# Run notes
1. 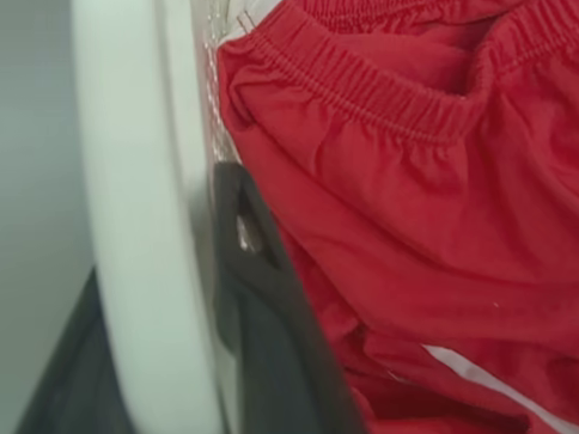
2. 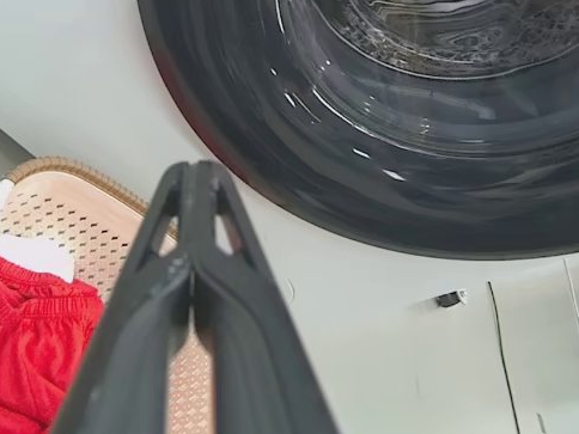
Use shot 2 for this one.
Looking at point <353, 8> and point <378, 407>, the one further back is point <378, 407>.
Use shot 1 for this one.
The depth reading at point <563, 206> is 16.4 centimetres.
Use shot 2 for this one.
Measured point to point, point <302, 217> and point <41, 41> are 27.6 centimetres apart.
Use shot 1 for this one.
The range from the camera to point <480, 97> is 16.0 centimetres.
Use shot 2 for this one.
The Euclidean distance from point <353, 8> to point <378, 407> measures 81.4 centimetres.
